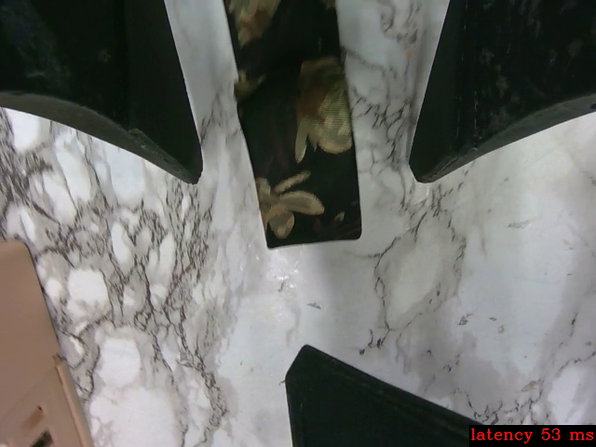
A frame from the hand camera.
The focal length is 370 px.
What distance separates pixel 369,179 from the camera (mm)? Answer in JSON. {"estimate_mm": 167}
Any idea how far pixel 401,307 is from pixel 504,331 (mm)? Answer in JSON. {"estimate_mm": 54}
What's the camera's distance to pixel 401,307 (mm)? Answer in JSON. {"estimate_mm": 183}
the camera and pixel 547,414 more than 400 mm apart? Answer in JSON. {"estimate": false}
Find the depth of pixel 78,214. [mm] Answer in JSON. {"estimate_mm": 177}
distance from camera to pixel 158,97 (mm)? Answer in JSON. {"estimate_mm": 102}
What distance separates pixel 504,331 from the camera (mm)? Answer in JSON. {"estimate_mm": 184}
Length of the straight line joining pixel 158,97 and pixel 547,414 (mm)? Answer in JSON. {"estimate_mm": 243}
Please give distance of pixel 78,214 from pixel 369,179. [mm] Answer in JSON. {"estimate_mm": 141}
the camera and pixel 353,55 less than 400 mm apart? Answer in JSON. {"estimate": true}
